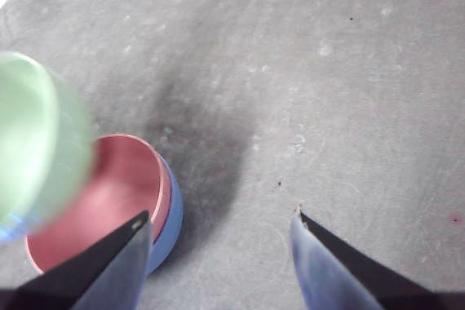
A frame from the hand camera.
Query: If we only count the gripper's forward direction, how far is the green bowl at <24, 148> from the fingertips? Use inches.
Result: About 8.3 inches
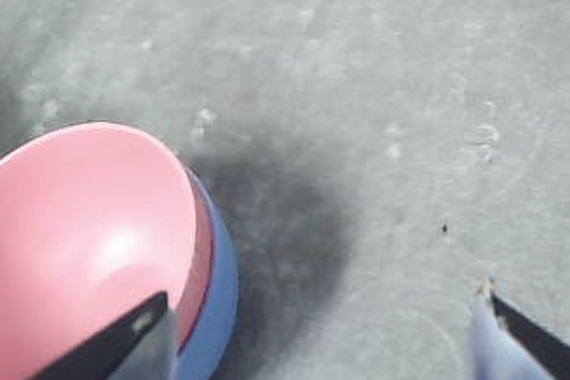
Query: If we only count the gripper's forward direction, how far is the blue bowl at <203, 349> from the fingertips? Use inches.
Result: About 6.6 inches
